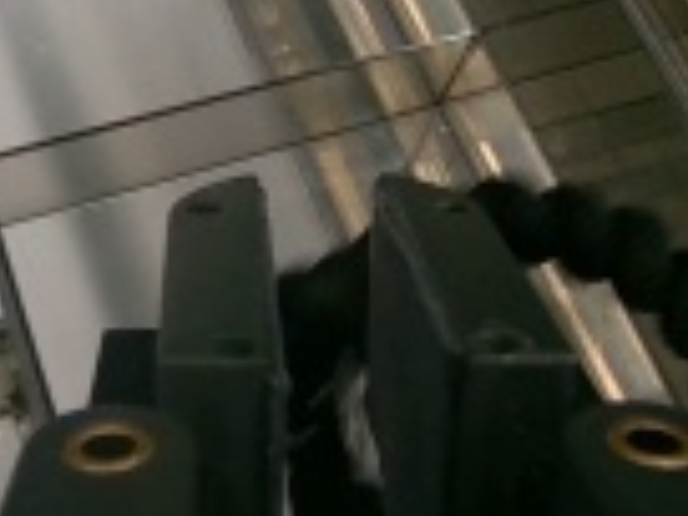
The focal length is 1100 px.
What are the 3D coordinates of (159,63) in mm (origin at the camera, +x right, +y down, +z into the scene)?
(-39, -41, 227)

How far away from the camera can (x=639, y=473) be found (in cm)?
7.0

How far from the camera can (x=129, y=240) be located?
20.8 cm

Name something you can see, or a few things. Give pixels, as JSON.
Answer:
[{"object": "black braided hair tie", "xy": [645, 280]}]

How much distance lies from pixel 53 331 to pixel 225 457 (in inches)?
5.06

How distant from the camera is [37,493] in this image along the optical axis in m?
0.065

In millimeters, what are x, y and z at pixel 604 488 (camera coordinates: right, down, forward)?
(15, 14, 69)

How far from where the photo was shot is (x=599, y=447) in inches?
2.85

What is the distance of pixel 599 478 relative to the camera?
0.228ft

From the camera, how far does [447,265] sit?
0.090 metres

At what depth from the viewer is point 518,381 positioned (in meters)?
0.077

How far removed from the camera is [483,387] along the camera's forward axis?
7.7 centimetres
